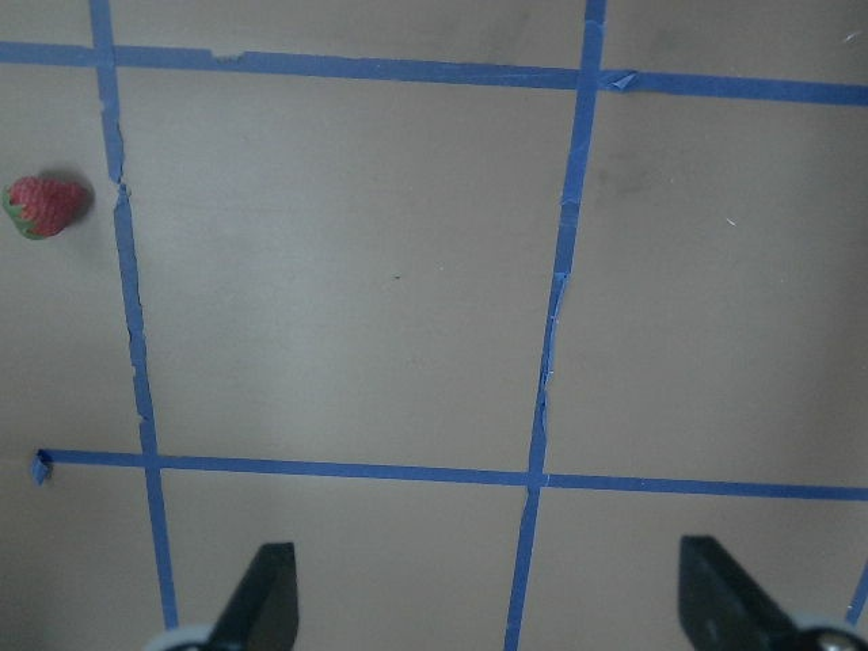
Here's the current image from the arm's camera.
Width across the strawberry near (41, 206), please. about 34 mm
